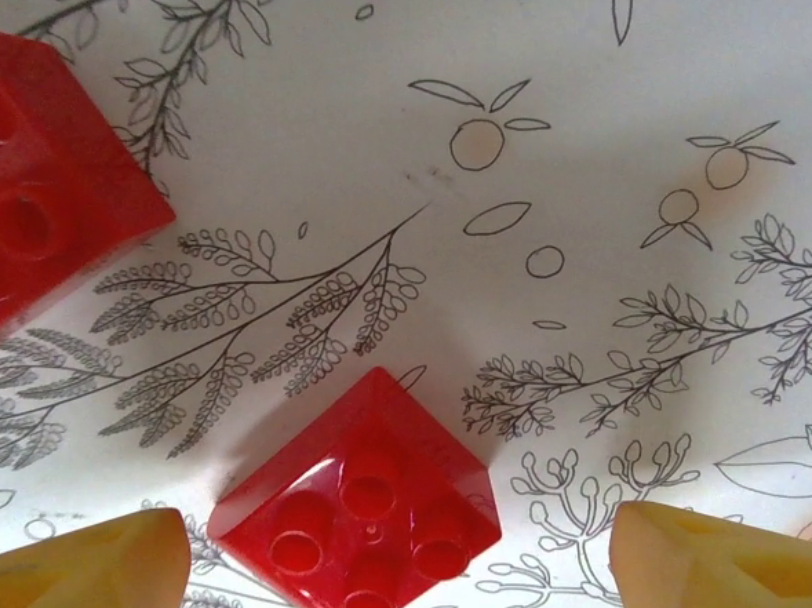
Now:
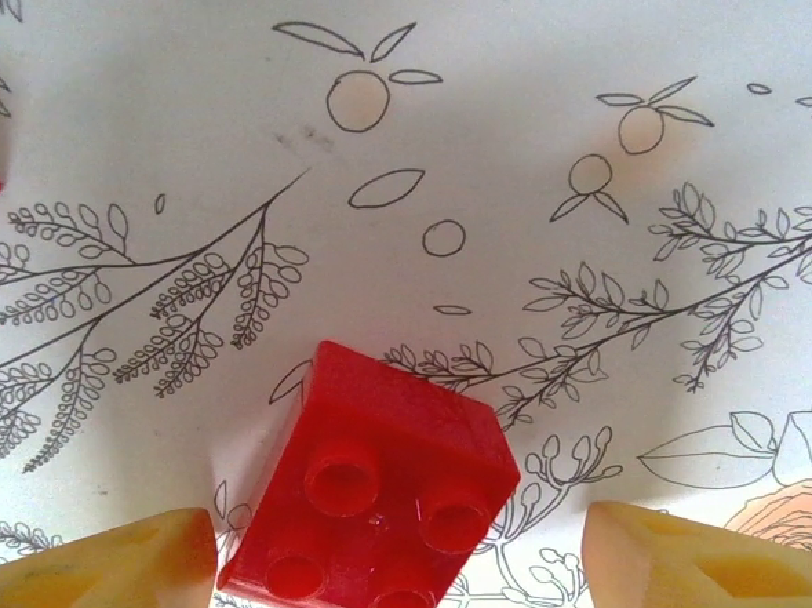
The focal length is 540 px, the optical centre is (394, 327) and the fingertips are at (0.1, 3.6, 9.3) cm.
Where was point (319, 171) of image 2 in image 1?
[439, 203]
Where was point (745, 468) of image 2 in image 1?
out of view
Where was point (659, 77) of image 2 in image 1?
[745, 122]
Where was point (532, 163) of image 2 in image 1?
[627, 197]
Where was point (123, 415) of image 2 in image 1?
[256, 411]
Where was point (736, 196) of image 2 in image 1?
out of view
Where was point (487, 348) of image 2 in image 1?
[578, 359]
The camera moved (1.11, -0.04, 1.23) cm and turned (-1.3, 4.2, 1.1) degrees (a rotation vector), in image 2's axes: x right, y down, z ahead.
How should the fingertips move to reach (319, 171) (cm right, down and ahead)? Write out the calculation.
Match in image 1: (439, 203)
Lens distortion: small
Corrected for the turn = (439, 203) rotated by (1.3, -4.2, -1.1) degrees = (397, 190)
Parallax in x = 397 - 319 = 78 px
Pixels from centre = 397 - 394 = 3 px
Depth = (focal length · move right - pixels from centre · move ahead) / parallax = (540 · 1.11 - 3 · 1.23) / 78 = (599.4 - 3.69) / 78 = 595.71 / 78 = 7.6 cm
Right of the camera = (x - centre x) · depth / focal length = (319 - 394) · 7.6 / 540 = -1.1 cm
Down from the camera = (y - centre y) · depth / focal length = (171 - 327) · 7.6 / 540 = -2.2 cm
Offset = (right, down, depth) - fingertips = (-1.1, -2.2, 7.6) - (0.1, 3.6, 9.3) = (-1.2, -5.8, -1.7) cm
Is that point where the fingertips would close? no
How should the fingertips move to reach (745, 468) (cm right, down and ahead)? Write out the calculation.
Match in image 1: out of view, so can't triangulate
Depth ≈ 9.8 cm
Right of the camera = (x - centre x) · depth / focal length = (745 - 394) · 9.8 / 540 = 6.4 cm
Down from the camera = (y - centre y) · depth / focal length = (468 - 327) · 9.8 / 540 = 2.6 cm
Offset = (right, down, depth) - fingertips = (6.4, 2.6, 9.8) - (0.1, 3.6, 9.3) = (6.3, -1.0, 0.5) cm
Is that point where the fingertips would close? no
